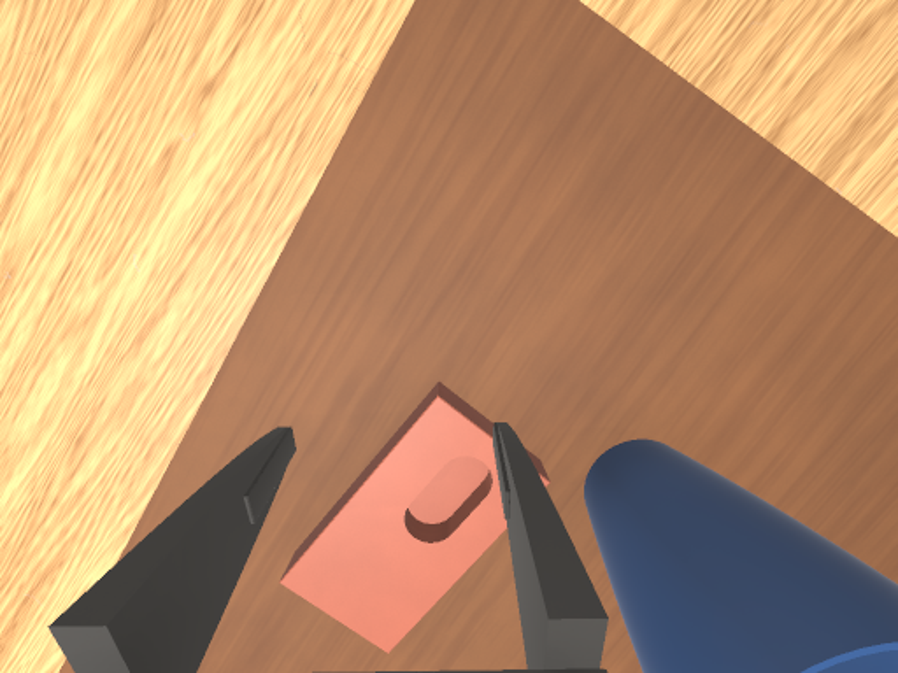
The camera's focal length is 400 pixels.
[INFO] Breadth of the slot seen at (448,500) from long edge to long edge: 2.3 centimeters
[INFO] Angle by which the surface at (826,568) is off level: 86 degrees
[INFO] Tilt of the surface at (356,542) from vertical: 90 degrees
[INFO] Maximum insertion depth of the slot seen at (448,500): 1.3 centimeters
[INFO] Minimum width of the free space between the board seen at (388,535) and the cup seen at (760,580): 2.1 centimeters
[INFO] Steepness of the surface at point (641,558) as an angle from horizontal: 84 degrees
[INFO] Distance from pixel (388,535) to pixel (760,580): 13.3 centimeters
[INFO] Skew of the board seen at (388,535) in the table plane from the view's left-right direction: 51 degrees
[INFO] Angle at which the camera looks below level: 79 degrees
